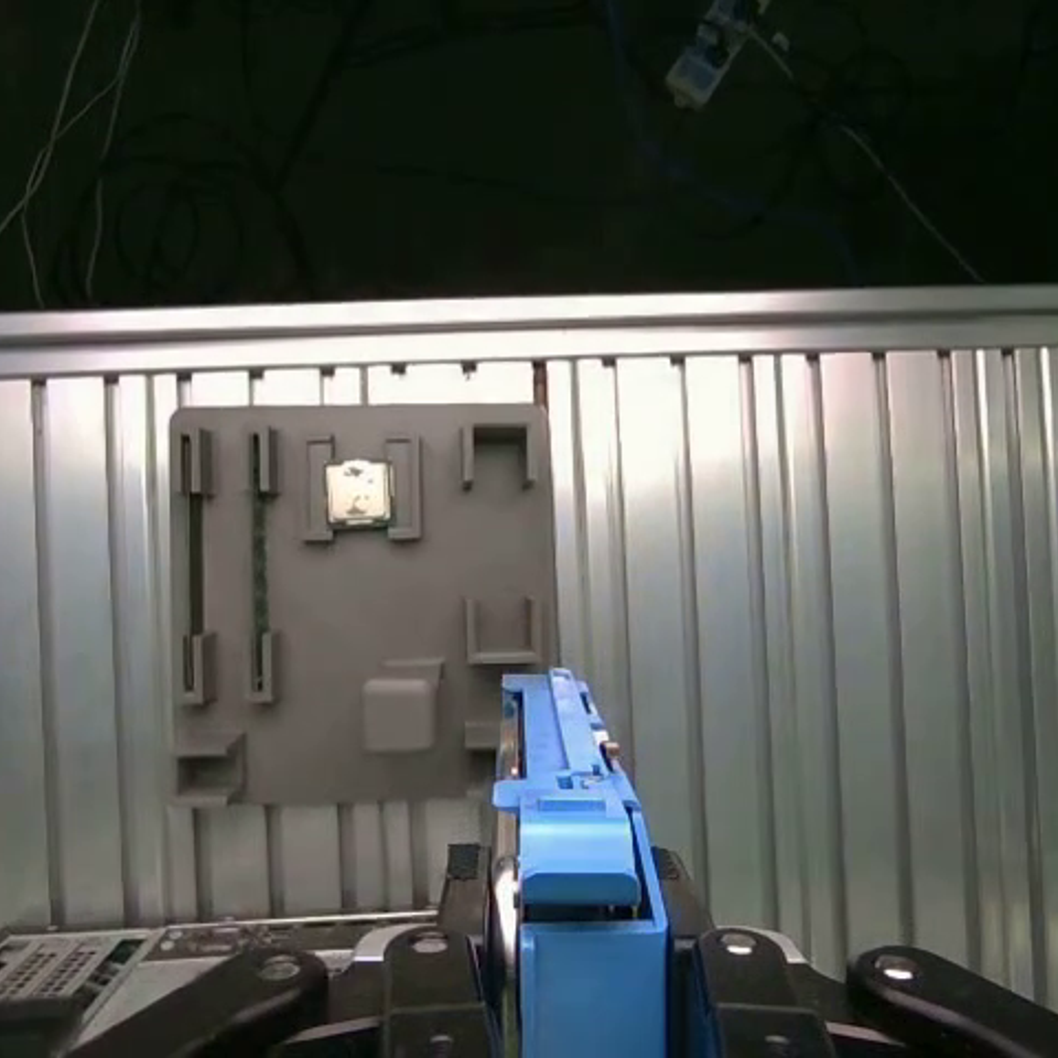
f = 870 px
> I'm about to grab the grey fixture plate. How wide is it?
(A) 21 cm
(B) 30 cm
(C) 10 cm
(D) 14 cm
(A)
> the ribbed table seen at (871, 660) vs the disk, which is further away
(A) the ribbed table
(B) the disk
(A)
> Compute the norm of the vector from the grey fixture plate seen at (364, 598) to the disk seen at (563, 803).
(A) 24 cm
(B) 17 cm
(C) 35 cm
(C)
